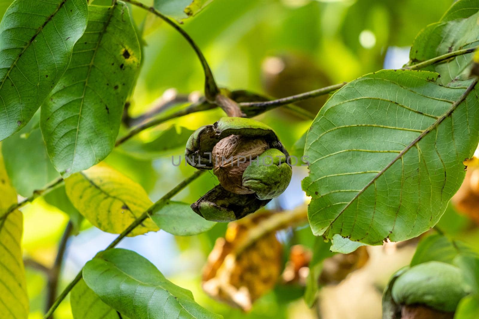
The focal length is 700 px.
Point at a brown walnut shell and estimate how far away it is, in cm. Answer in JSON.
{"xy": [236, 160], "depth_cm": 40.1}
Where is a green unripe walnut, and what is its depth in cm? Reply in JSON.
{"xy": [238, 167], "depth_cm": 40.0}
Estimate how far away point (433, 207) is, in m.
0.428
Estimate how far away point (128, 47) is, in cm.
48.5
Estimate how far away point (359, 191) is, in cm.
41.8
